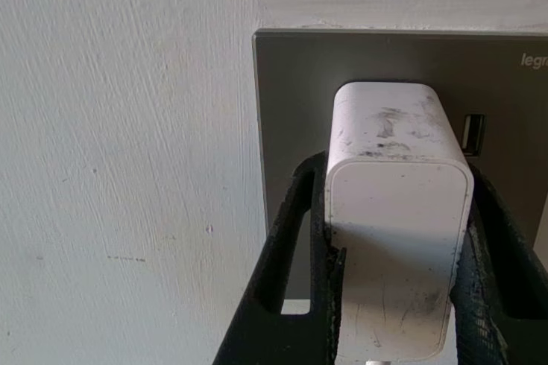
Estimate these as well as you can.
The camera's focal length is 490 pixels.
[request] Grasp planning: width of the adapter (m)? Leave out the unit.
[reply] 0.028
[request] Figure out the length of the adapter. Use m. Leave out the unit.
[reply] 0.070
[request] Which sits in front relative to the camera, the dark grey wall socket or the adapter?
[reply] adapter
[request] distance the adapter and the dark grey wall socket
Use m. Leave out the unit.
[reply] 0.056
